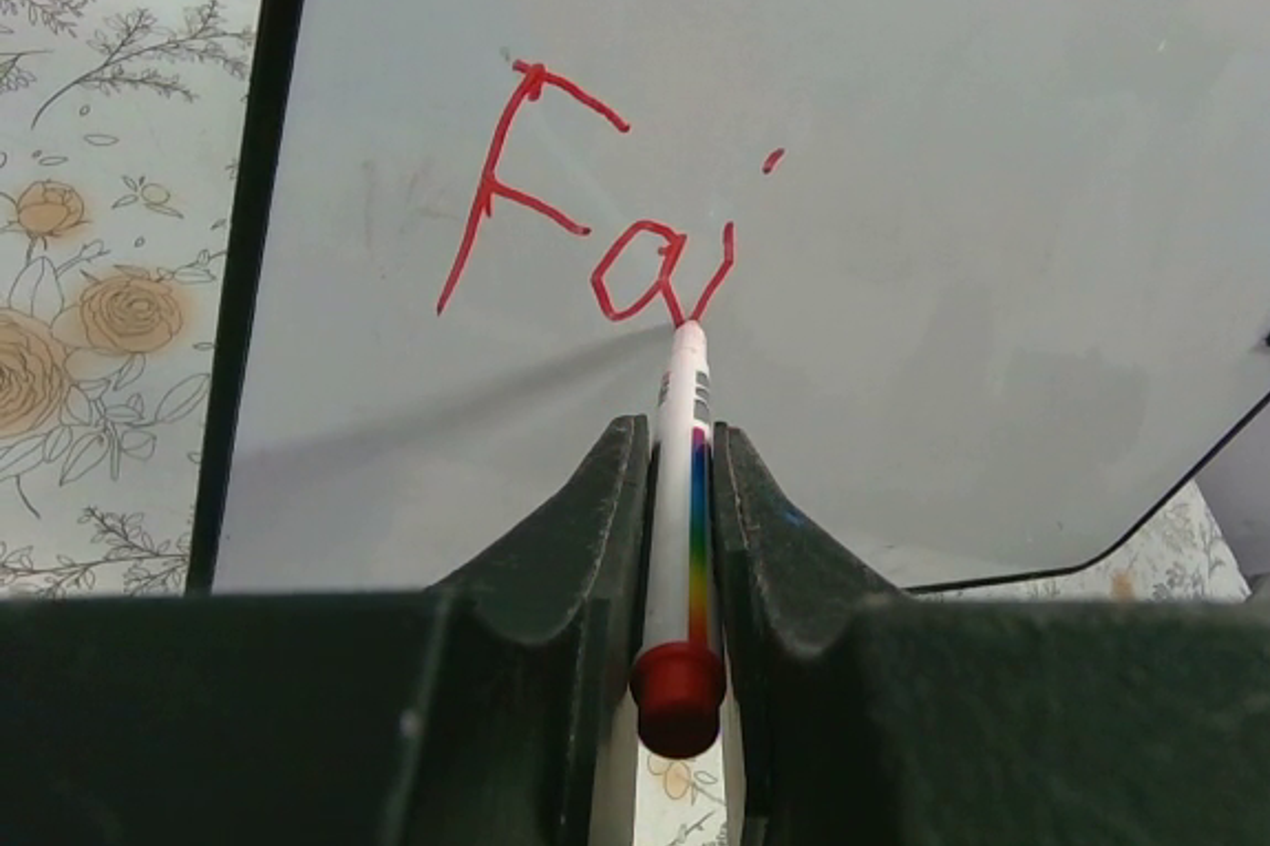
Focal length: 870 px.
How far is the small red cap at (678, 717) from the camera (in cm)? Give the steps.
True size ≈ 1.1 cm
Edges: (678, 643), (678, 758)
Apparent size = 758 - 643 = 115 px
Distance = focal length · true size / apparent size = 870 · 1.1 / 115 = 8.3 cm
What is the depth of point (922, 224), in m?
0.221
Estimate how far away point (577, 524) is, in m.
0.096
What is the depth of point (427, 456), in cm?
20.6
